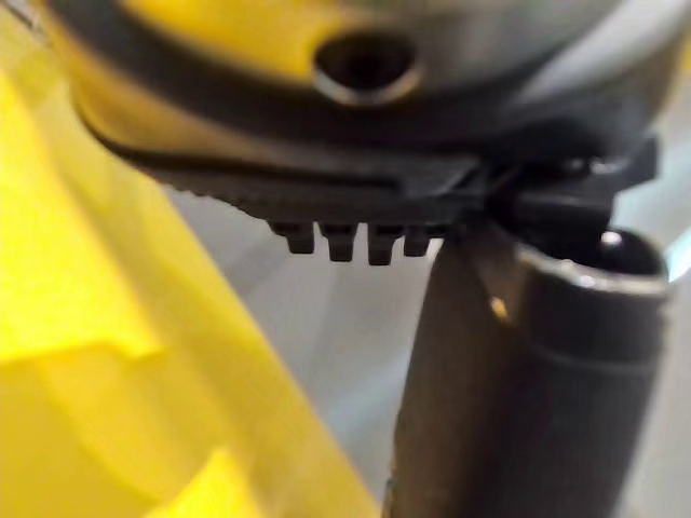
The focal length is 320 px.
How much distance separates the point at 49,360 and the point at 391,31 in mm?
181

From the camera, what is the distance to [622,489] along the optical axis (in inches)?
1.79

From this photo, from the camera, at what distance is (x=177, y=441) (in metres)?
0.170

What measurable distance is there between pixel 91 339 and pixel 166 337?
0.192 feet

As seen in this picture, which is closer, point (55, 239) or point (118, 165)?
point (55, 239)

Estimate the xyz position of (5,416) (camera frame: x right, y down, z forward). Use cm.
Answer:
(-12.5, 4.9, 11.0)

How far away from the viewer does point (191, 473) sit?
16.5 cm

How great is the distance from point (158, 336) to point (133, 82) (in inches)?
8.41

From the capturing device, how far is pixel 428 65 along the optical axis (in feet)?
0.127

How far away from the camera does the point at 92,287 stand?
0.188 metres

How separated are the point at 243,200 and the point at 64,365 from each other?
14.5 centimetres

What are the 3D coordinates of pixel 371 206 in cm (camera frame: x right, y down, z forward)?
(0.2, -1.3, 6.1)

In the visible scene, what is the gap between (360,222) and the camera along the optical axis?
0.071m

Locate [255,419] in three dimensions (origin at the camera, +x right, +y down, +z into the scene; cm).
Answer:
(-8.2, 11.2, 25.3)

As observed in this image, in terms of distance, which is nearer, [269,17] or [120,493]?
[269,17]

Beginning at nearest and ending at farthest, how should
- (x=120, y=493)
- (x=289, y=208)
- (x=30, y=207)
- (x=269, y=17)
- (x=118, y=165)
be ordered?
1. (x=269, y=17)
2. (x=289, y=208)
3. (x=120, y=493)
4. (x=30, y=207)
5. (x=118, y=165)

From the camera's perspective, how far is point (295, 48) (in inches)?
1.50

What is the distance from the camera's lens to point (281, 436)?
0.270m

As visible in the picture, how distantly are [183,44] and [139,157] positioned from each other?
0.021 meters

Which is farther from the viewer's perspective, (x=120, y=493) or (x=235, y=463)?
(x=235, y=463)

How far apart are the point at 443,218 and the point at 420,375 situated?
0.031m

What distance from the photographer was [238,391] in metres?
0.257

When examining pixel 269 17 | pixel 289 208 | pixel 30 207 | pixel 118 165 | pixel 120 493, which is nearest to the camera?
pixel 269 17
